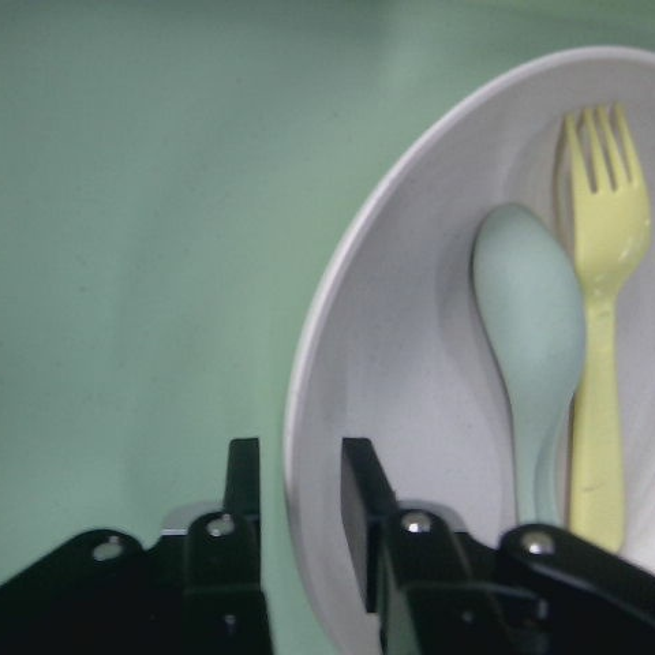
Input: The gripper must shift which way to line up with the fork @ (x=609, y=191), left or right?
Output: Right.
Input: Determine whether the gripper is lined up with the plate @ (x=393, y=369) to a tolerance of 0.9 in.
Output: No.
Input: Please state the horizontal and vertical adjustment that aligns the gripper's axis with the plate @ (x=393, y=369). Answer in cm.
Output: Right 2.4 cm, then up 2.4 cm.
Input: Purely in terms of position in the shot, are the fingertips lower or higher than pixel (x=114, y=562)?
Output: Higher.
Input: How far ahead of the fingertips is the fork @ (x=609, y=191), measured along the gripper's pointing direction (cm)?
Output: 3.8 cm.
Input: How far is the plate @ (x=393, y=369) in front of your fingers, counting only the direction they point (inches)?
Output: 0.7 in.
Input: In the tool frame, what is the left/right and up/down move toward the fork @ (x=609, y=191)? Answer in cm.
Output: Right 8.7 cm, then up 7.0 cm.
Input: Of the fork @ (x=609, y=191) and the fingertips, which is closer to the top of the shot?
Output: The fork @ (x=609, y=191).
